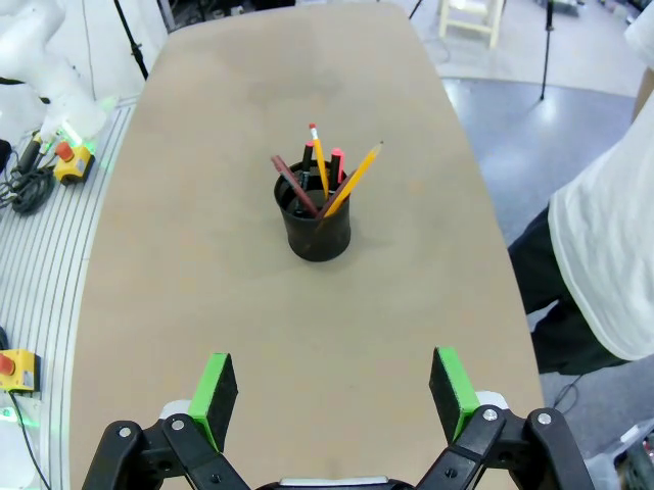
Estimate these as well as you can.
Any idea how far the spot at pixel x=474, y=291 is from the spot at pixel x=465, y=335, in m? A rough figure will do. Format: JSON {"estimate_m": 0.06}
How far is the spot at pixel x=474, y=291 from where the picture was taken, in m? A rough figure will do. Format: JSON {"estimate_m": 0.44}
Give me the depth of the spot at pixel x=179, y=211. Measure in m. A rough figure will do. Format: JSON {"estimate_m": 0.52}
